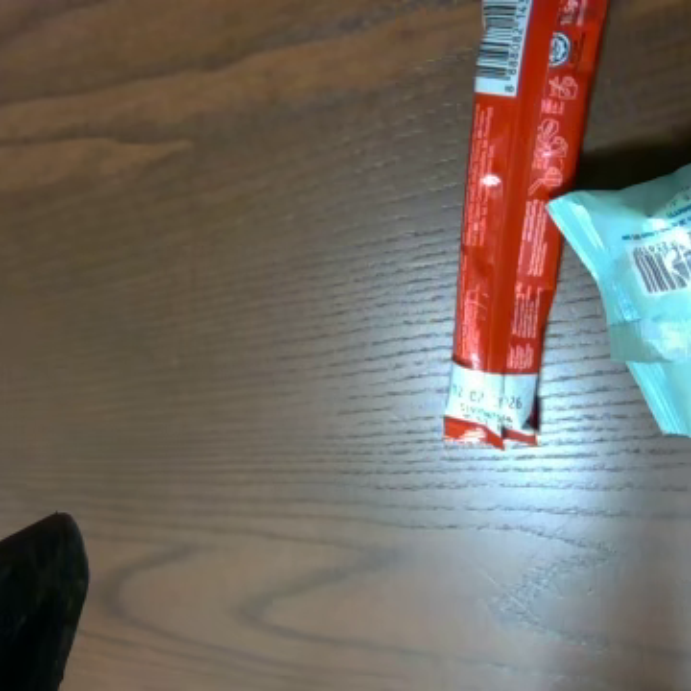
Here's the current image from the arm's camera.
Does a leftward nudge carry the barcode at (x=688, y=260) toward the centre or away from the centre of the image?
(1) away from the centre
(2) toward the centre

2

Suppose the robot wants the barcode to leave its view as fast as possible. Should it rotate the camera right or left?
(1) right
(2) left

2

